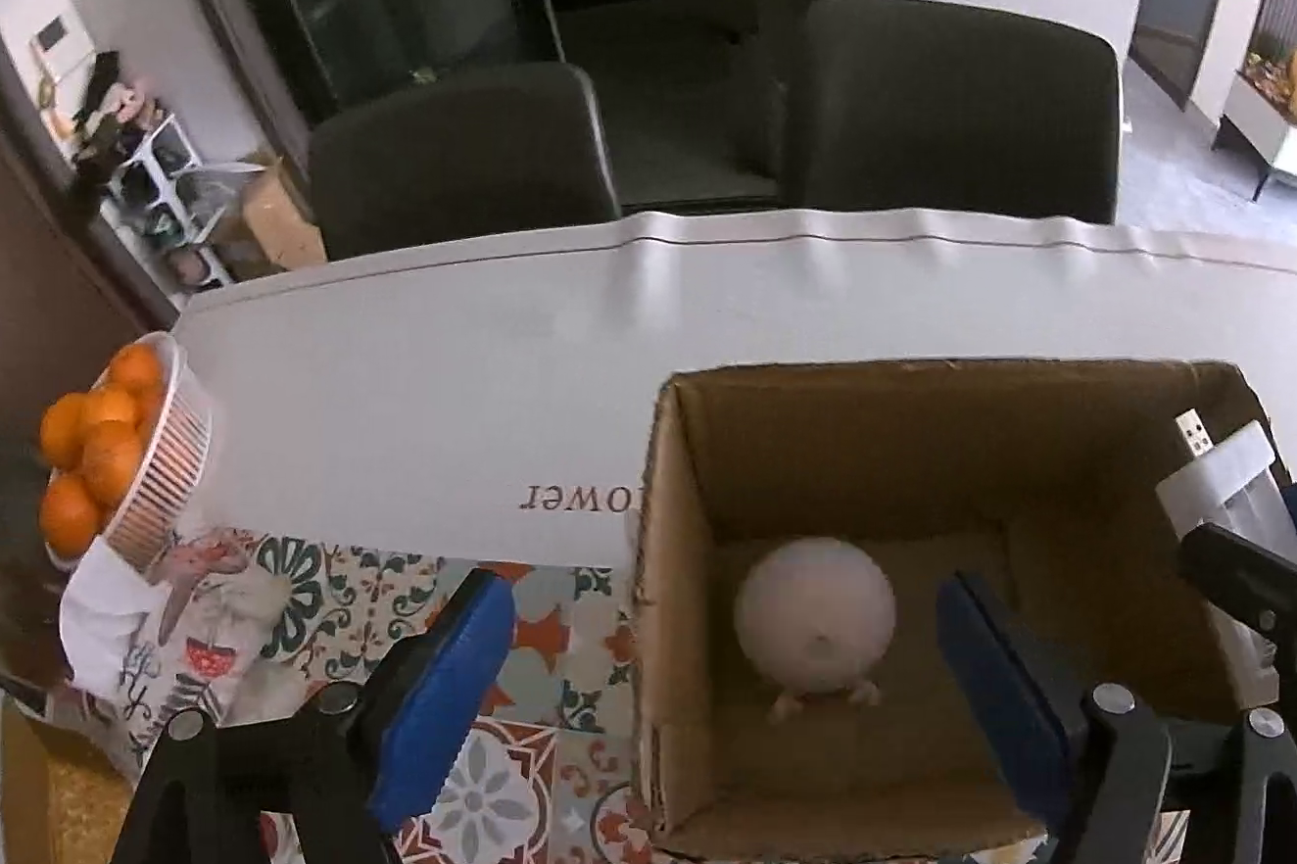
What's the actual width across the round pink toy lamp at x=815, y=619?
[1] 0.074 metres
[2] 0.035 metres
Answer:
[1]
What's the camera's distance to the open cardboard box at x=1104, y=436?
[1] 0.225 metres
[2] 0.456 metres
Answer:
[1]
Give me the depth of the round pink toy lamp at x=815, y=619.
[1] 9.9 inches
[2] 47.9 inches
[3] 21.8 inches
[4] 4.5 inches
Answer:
[1]
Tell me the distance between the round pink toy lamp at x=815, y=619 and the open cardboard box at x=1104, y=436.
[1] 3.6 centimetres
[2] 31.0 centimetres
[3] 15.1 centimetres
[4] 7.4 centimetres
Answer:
[3]
